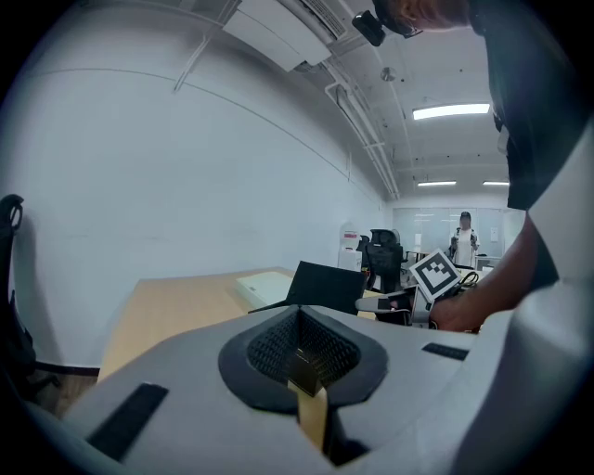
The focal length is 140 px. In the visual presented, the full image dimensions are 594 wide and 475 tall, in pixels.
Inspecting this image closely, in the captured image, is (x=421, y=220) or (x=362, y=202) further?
(x=421, y=220)

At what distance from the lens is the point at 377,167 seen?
264.2 centimetres

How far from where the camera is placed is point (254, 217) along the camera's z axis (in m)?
1.089

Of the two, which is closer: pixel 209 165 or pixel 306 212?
pixel 209 165

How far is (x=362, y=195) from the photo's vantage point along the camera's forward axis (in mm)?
2785

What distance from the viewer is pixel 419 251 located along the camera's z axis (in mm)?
3738

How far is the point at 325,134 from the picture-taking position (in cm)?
178.3

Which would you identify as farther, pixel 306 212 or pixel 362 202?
pixel 362 202

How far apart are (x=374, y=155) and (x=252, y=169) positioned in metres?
2.409

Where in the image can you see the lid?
(325, 285)

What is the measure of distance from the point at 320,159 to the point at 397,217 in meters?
4.066

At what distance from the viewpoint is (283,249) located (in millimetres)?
1322

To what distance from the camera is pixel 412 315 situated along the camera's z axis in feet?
0.538

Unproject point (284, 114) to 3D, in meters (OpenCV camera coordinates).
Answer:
(-0.152, -1.333, 1.226)

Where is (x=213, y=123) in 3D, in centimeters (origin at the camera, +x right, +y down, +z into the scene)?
(-62.6, -83.6, 76.4)

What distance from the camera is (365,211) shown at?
9.529 feet

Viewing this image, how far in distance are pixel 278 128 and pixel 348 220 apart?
5.639ft

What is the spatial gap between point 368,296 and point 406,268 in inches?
168.73

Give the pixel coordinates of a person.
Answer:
(464, 242)
